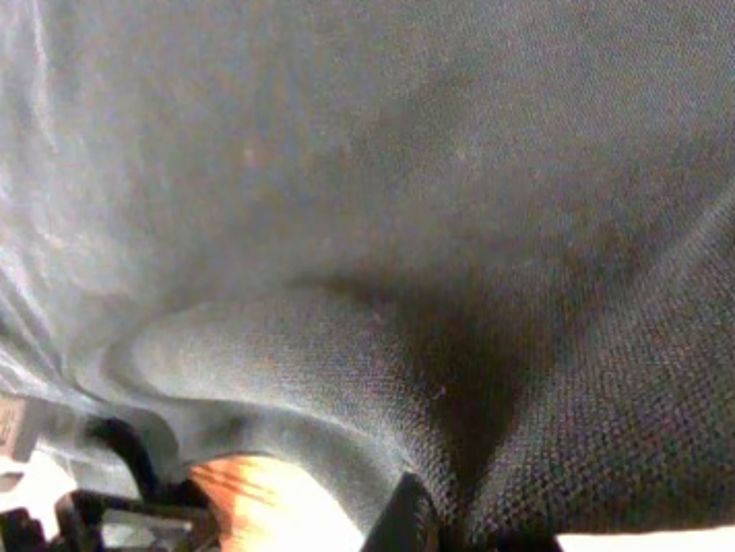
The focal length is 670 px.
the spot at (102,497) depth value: 13 inches
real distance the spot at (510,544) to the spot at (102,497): 12 inches
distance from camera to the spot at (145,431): 15 inches
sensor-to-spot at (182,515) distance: 15 inches
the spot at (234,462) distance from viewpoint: 14 inches
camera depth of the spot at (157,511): 14 inches
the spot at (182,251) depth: 11 inches
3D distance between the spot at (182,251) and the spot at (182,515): 6 inches
